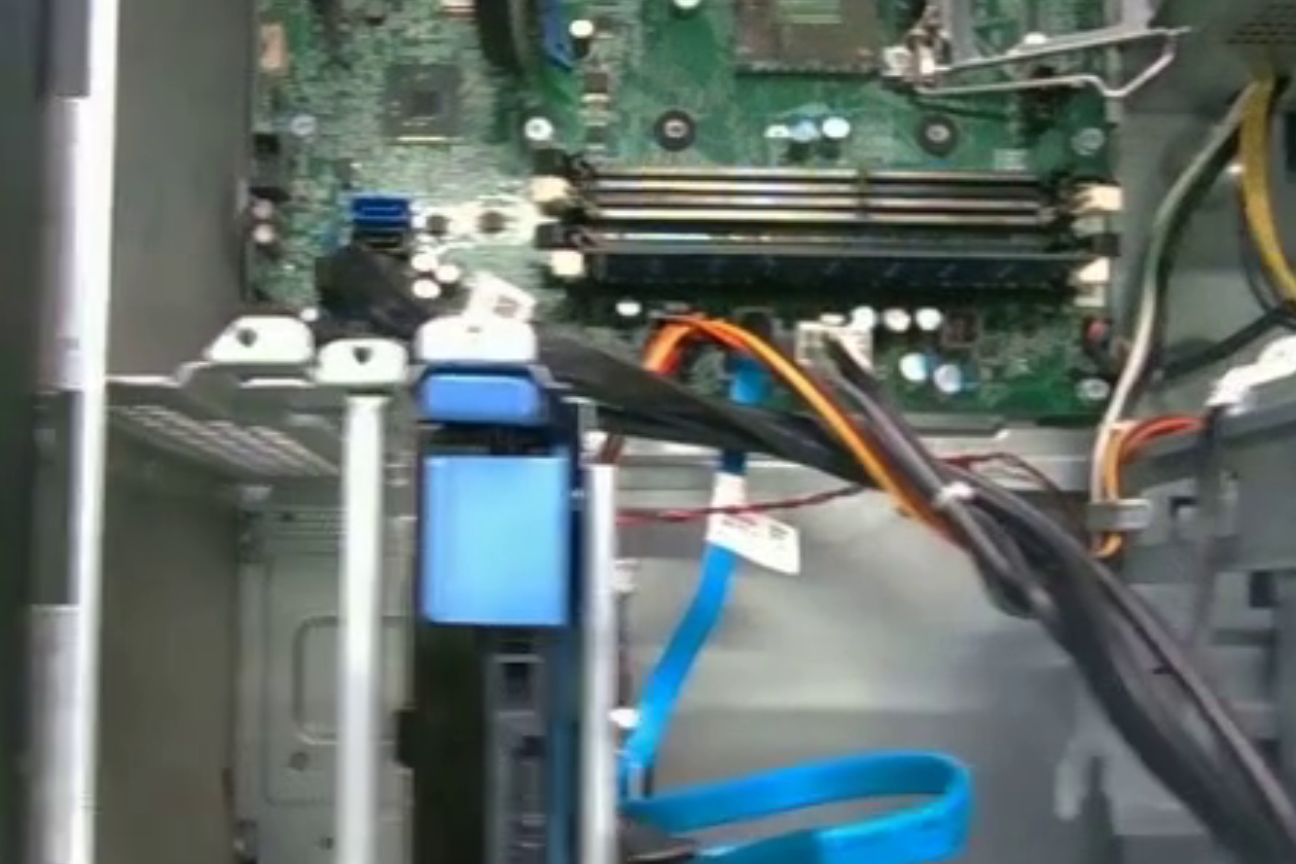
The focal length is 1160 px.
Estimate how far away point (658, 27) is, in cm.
32.9
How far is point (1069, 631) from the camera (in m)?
0.244
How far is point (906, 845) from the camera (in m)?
0.180
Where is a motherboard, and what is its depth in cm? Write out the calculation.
Pixel: (617, 80)
Endpoints: (257, 83), (1111, 130)
Size in the image = √((1111 - 257)² + (130 - 83)²) = 855 px
True size ≈ 24.3 cm
Depth = focal length · true size / size in the image = 1160 · 24.3 / 855 = 33.0 cm
